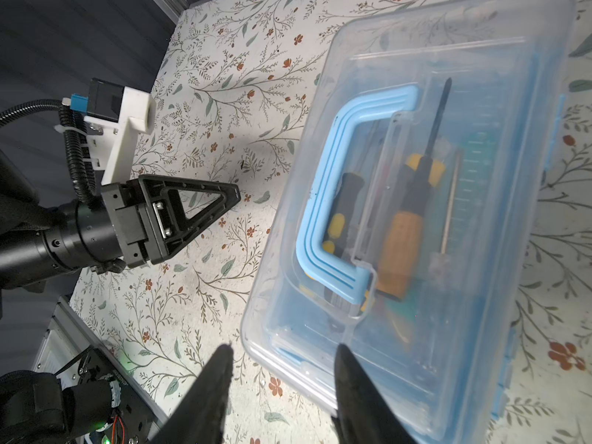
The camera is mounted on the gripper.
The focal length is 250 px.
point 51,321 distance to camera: 543 mm
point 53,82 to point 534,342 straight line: 799 mm
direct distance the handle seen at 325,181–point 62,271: 233 mm
